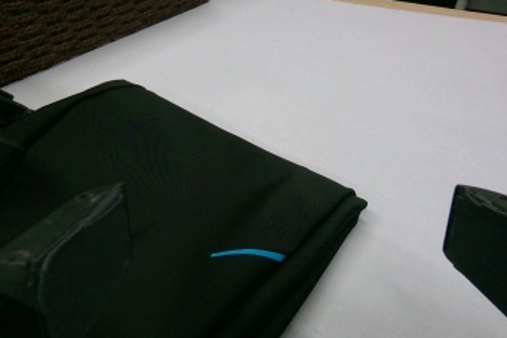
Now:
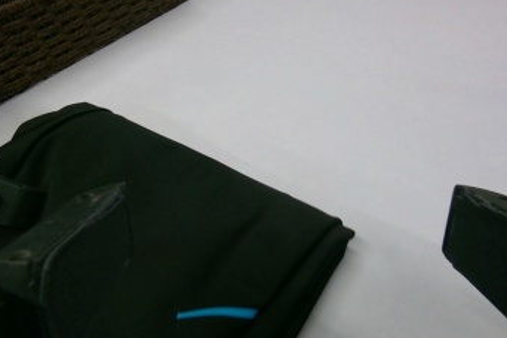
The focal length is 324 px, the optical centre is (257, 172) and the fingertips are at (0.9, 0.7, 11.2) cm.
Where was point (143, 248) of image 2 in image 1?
[174, 202]
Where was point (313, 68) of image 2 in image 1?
[327, 70]
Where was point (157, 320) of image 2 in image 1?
[191, 260]
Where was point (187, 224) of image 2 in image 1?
[215, 186]
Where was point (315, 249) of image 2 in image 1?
[333, 212]
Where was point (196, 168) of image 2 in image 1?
[222, 142]
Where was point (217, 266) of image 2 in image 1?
[246, 219]
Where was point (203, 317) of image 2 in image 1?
[236, 255]
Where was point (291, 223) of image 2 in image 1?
[311, 190]
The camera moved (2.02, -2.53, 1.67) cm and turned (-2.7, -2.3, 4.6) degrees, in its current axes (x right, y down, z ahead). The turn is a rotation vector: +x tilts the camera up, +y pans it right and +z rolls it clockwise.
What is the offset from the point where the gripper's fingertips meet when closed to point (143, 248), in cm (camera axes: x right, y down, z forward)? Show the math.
Same point in image 1: (174, 202)
Lens distortion: small
Without the rotation = (174, 202) rotated by (2.7, 2.3, -4.6) degrees = (190, 192)
Parallax in y = 192 - 248 = -56 px
Pixels from centre = 192 - 172 = 20 px
Depth = (focal length * move down - pixels from centre * move ahead) / parallax = (324 * (-2.53) - 20 * 1.67) / (-56) = (-819.72 - 33.4) / (-56) = -853.12 / (-56) = 15.2 cm
Right of the camera = (x - centre x) * depth / focal length = (143 - 257) * 15.2 / 324 = -5.3 cm
Down from the camera = (y - centre y) * depth / focal length = (248 - 172) * 15.2 / 324 = 3.6 cm
Offset = (right, down, depth) - fingertips = (-5.3, 3.6, 15.2) - (0.9, 0.7, 11.2) = (-6.2, 2.9, 4.0) cm
Is that point where the fingertips would close? no
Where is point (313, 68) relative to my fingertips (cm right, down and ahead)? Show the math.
Same point in image 1: (327, 70)
Lens distortion: small
Without the rotation = (327, 70) rotated by (2.7, 2.3, -4.6) degrees = (333, 46)
Parallax in y = 46 - 68 = -22 px
Pixels from centre = 46 - 172 = -126 px
Depth = (focal length * move down - pixels from centre * move ahead) / parallax = (324 * (-2.53) - (-126) * 1.67) / (-22) = (-819.72 - (-210.42)) / (-22) = -609.3 / (-22) = 27.7 cm
Right of the camera = (x - centre x) * depth / focal length = (313 - 257) * 27.7 / 324 = 4.8 cm
Down from the camera = (y - centre y) * depth / focal length = (68 - 172) * 27.7 / 324 = -8.9 cm
Offset = (right, down, depth) - fingertips = (4.8, -8.9, 27.7) - (0.9, 0.7, 11.2) = (3.9, -9.6, 16.5) cm
Is that point where the fingertips would close? no
